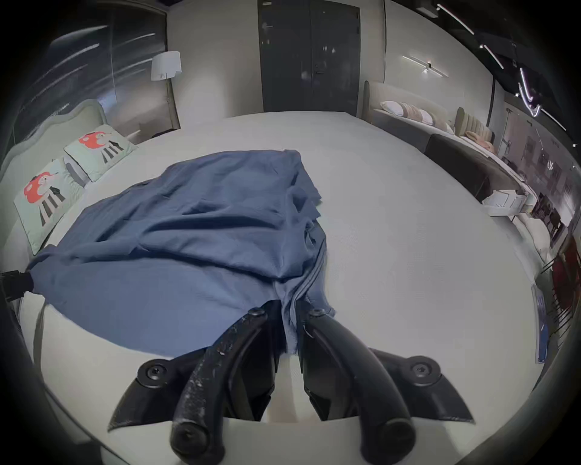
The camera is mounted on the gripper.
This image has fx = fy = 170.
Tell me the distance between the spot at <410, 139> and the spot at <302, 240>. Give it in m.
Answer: 1.943m
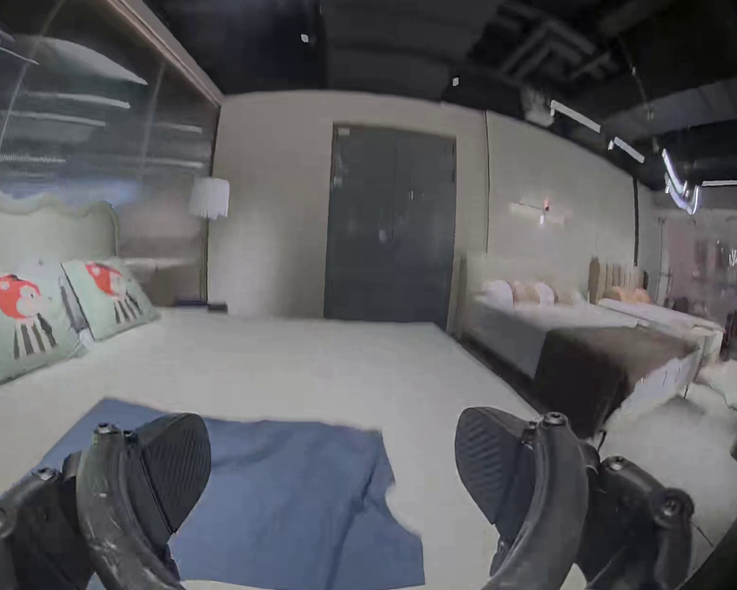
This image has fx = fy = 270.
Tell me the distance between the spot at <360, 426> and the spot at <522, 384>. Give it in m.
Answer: 1.719m
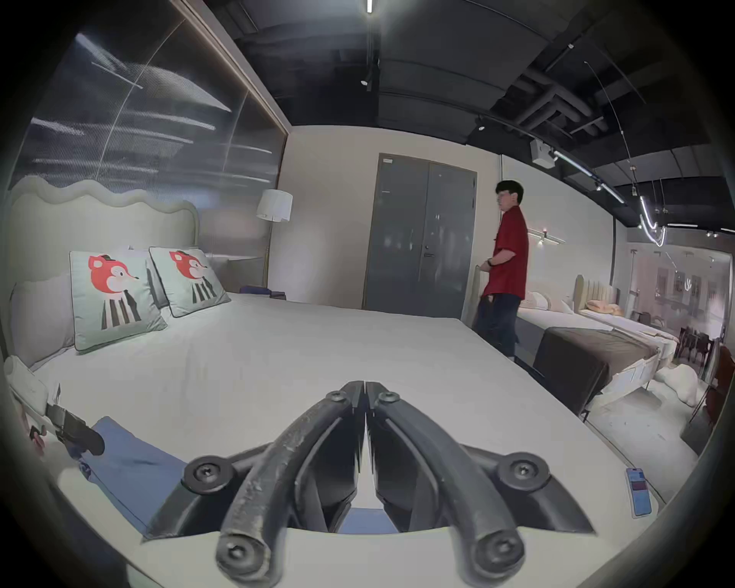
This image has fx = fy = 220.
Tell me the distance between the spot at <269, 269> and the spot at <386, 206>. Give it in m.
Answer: 1.828m
